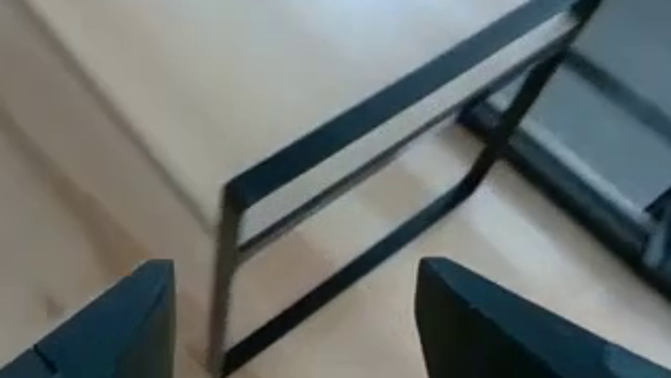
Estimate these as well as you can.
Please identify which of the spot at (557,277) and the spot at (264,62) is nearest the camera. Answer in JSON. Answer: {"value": "spot at (264,62)"}
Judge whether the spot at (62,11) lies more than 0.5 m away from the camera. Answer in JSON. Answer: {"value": false}
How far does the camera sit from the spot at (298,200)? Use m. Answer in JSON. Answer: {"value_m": 0.233}
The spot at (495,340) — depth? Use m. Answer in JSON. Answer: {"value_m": 0.083}
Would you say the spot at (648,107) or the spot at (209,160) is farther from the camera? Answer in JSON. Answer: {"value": "spot at (648,107)"}
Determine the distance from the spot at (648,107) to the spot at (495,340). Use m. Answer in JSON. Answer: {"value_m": 1.806}
